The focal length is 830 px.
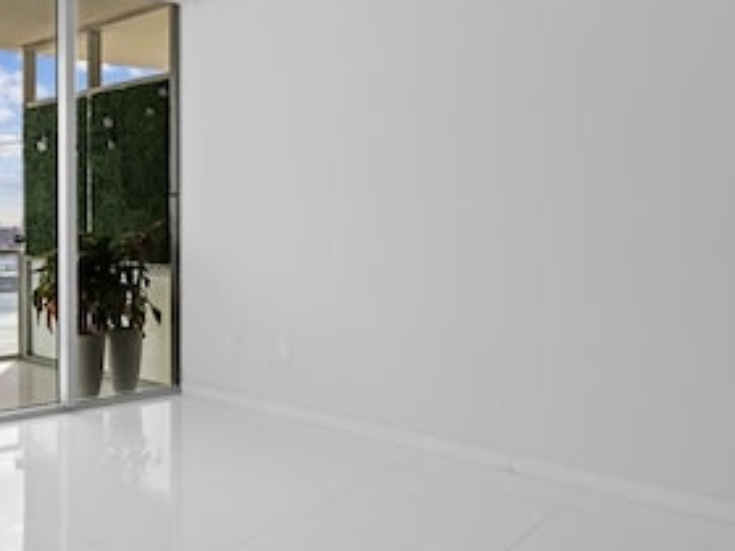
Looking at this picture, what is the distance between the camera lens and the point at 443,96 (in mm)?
4439

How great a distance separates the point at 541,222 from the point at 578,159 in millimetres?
342

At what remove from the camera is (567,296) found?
13.4 ft

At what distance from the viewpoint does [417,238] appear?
4.58 m

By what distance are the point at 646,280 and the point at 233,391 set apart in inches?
111

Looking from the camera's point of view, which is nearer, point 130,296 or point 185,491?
point 185,491

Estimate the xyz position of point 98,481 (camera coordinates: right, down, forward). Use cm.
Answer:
(-128, 97, 384)

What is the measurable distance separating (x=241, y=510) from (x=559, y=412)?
5.19ft

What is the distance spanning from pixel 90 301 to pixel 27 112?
131 cm

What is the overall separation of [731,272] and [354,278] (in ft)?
6.48

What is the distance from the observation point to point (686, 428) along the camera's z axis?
3.78 m

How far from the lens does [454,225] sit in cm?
444

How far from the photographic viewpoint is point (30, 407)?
197 inches

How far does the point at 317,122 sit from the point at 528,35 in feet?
4.62

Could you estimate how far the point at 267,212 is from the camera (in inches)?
208

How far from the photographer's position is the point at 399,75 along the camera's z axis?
4.60 metres

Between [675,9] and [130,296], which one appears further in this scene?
[130,296]

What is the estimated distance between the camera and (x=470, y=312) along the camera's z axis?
440cm

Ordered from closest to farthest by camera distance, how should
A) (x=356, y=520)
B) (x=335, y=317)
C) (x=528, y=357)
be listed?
1. (x=356, y=520)
2. (x=528, y=357)
3. (x=335, y=317)

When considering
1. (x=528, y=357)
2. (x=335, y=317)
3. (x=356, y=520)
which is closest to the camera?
(x=356, y=520)

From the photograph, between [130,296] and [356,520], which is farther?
[130,296]

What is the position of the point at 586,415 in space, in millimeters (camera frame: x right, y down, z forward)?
(978, 633, 4054)

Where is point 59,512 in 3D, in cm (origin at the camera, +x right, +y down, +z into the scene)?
(-131, 100, 343)
